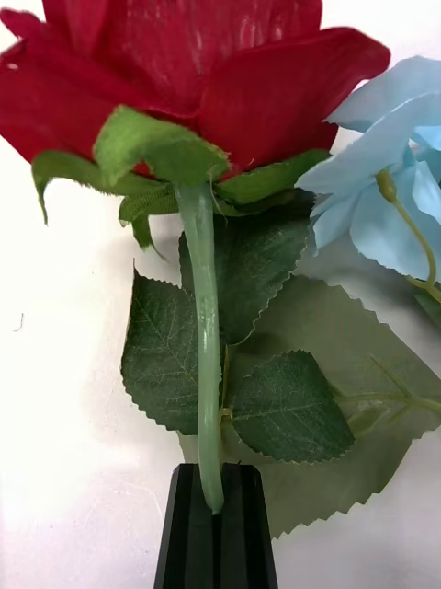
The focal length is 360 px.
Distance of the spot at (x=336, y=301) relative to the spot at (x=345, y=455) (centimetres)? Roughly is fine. 5
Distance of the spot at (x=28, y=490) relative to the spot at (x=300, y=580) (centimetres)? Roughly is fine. 11
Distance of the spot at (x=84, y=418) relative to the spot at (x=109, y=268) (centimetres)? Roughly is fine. 6
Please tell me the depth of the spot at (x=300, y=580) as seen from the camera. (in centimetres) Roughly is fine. 13
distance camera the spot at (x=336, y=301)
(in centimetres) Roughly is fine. 12
